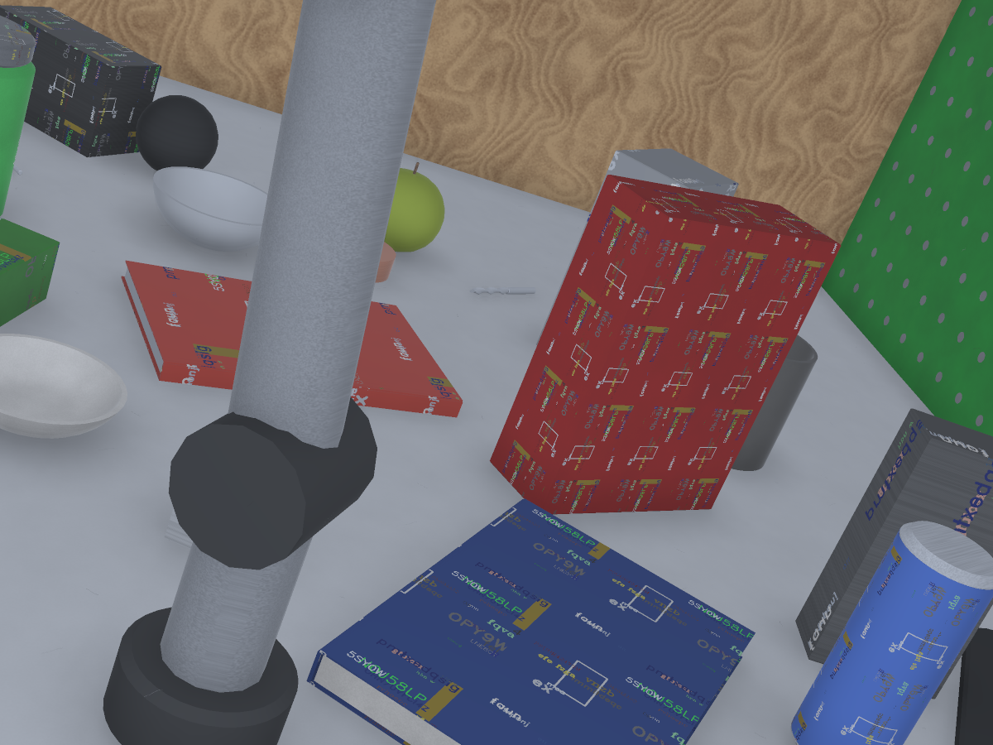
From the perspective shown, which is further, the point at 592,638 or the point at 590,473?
the point at 590,473

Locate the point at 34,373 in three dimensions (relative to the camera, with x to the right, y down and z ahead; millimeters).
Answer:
(-256, 1, 750)

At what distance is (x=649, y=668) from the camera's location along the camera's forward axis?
68.7 centimetres

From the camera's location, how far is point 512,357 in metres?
1.042

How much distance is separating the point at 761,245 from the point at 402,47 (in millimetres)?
413

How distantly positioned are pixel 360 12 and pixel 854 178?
3.882 feet

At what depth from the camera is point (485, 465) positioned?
2.833ft

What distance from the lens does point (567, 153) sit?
1467 mm

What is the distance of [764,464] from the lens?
1031 millimetres

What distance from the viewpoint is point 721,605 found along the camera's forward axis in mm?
811

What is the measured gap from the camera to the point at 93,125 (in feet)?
3.563

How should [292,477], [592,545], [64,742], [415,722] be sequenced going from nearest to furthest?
[292,477] < [64,742] < [415,722] < [592,545]

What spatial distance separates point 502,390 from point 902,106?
2.437 ft

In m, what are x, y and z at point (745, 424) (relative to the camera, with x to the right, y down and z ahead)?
(0.165, 0.034, 0.894)

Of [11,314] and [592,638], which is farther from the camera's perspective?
[11,314]

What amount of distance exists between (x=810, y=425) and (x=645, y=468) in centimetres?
33.0

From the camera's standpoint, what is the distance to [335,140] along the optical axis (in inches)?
17.56
